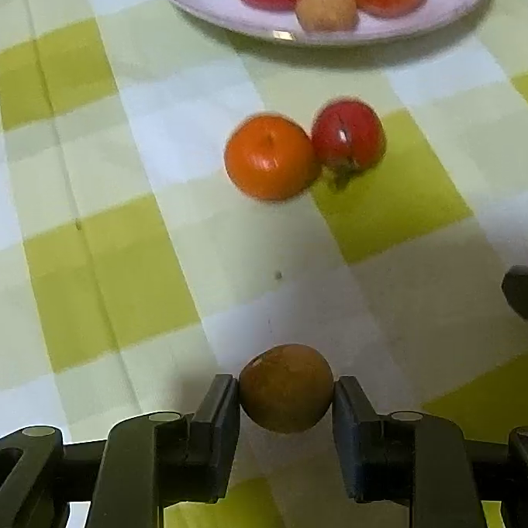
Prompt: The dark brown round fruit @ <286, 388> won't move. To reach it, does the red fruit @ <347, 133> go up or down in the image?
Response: Down.

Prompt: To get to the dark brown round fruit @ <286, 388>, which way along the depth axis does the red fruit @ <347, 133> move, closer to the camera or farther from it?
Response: Closer.

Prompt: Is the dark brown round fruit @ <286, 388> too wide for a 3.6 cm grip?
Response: No.

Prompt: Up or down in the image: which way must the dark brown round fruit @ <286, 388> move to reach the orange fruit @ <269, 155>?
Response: Up.

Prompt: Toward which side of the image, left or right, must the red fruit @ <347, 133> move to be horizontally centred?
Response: Left.

